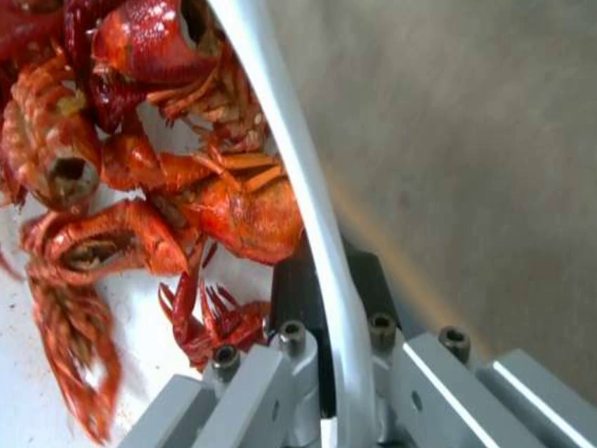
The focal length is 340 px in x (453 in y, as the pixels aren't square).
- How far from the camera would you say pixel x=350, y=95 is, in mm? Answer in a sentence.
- The camera is separated from pixel x=350, y=95 by 1012 millimeters.
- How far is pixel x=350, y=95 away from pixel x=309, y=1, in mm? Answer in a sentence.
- As the crow flies, pixel x=350, y=95 to pixel x=309, y=1 is 267 millimeters.
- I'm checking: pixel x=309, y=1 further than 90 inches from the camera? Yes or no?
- No.
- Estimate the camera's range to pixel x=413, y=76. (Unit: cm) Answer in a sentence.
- Seen from the camera, pixel x=413, y=76 lies at a depth of 90.6 centimeters.
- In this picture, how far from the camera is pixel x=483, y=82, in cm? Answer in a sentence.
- In this image, the depth of pixel x=483, y=82 is roughly 81.6 centimeters.
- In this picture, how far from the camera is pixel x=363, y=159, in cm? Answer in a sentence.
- Pixel x=363, y=159 sits 100.2 centimeters from the camera.
